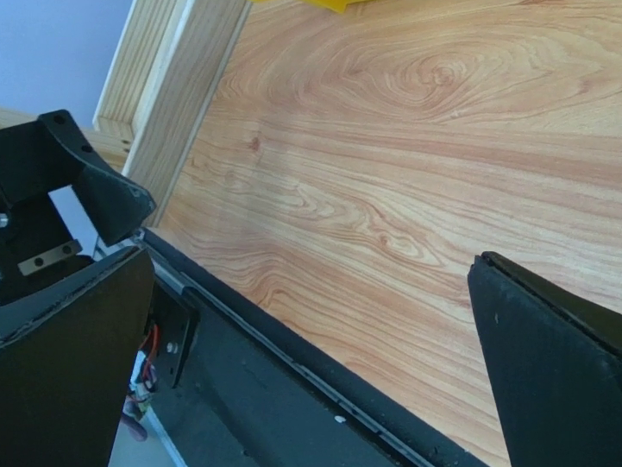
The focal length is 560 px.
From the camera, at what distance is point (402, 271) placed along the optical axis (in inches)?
11.46

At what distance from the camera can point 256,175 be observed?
445mm

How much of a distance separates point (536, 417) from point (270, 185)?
0.33m

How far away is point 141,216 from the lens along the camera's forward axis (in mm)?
338

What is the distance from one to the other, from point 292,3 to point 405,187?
22.6cm

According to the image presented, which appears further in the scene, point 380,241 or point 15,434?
point 380,241

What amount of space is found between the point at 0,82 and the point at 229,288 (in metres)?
0.50

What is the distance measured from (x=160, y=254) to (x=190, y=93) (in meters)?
0.18

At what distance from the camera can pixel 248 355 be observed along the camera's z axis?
0.41 metres

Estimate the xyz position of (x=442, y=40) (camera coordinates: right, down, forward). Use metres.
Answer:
(0.070, -0.103, 0.291)

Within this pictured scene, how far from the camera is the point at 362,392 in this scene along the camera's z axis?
304mm

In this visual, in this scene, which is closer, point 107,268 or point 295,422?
point 107,268

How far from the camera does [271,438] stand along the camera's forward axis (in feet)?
1.19

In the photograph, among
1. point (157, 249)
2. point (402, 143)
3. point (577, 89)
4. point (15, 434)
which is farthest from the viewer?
point (157, 249)

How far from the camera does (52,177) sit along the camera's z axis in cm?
36.9

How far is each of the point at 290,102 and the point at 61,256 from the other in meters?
0.19

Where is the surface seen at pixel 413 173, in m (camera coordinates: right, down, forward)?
(0.055, -0.032, 0.295)

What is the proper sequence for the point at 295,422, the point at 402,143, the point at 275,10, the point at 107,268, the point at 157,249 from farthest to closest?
the point at 157,249, the point at 275,10, the point at 295,422, the point at 402,143, the point at 107,268

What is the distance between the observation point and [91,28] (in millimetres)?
757

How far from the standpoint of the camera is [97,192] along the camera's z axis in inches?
14.05

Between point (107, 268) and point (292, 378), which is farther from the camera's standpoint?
point (292, 378)

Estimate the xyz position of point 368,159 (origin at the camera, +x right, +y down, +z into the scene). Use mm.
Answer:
(34, -44, 329)

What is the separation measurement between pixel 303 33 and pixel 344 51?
67mm
